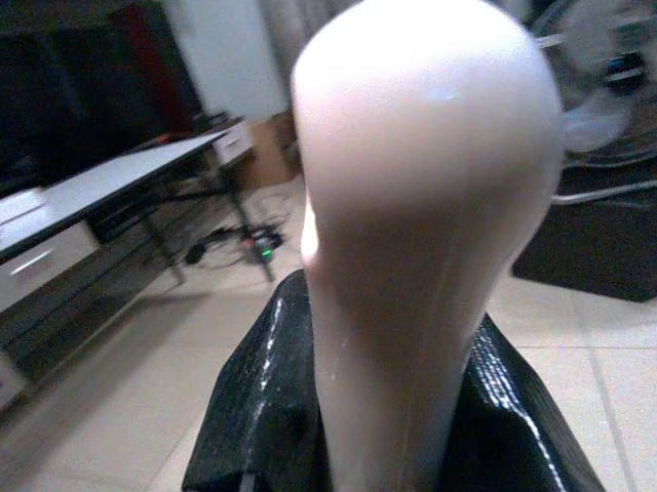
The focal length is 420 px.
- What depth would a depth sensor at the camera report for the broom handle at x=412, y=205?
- About 2.1in
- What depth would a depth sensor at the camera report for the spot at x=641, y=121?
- About 36.7in
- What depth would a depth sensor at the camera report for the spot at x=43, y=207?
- About 46.3in
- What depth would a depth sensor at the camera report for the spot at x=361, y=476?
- About 2.4in
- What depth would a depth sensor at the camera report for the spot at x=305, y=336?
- About 2.5in
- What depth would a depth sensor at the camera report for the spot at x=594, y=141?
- About 38.0in
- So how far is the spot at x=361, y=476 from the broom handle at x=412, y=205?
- About 1.6in
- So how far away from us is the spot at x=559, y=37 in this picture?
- About 36.3in
